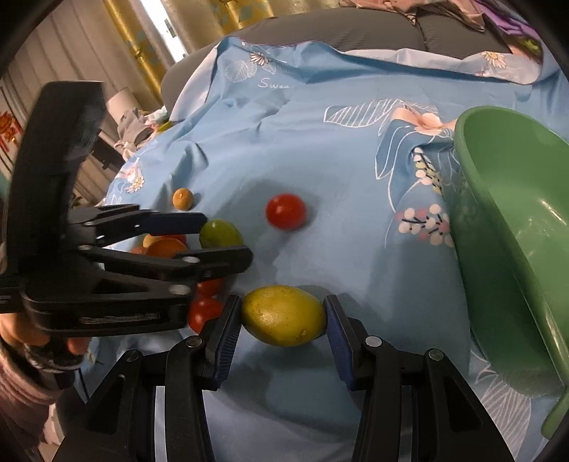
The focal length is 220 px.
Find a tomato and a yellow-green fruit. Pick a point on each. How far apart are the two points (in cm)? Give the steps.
Tomato: at (285, 210), depth ≈ 15.7 cm
Yellow-green fruit: at (279, 315), depth ≈ 10.1 cm
Difference in the image plane ≈ 5.8 cm
Depth difference = 15.7 − 10.1 = 5.6 cm
Straight-line distance = √(difference in the image plane² + depth difference²) = √(5.8² + 5.6²) = 8.1 cm
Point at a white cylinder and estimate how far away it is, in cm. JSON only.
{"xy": [123, 101], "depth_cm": 70.3}
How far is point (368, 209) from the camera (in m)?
0.161
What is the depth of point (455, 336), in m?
0.068
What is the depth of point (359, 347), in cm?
7.1
